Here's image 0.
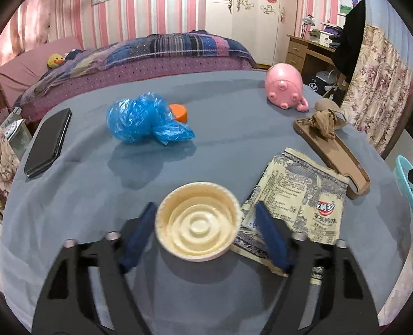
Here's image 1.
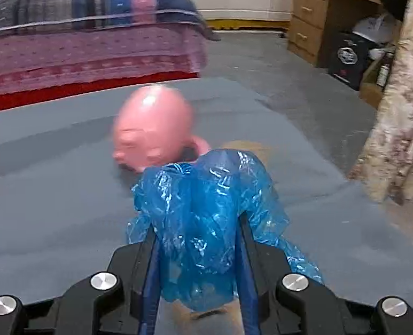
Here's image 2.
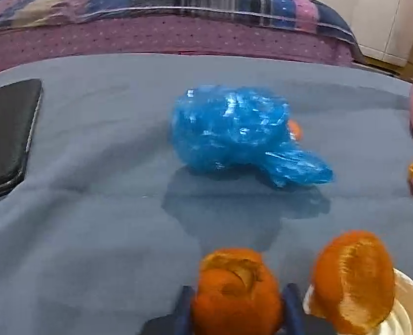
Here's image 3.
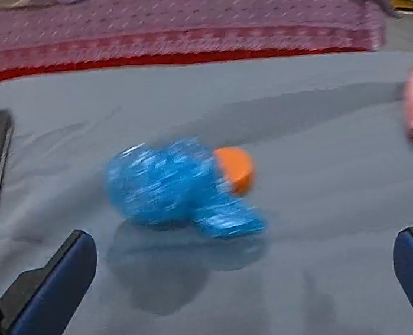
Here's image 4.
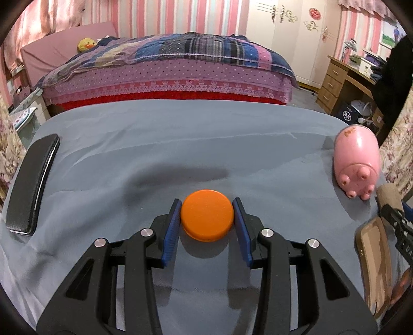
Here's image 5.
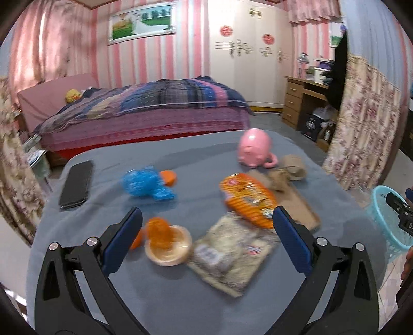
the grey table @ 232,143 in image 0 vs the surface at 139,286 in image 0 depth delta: 10 cm
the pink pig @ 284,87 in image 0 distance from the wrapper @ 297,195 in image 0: 19 cm
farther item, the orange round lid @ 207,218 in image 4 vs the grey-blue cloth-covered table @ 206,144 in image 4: the grey-blue cloth-covered table
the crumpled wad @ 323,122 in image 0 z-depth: 18 cm
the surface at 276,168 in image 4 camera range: 16 cm
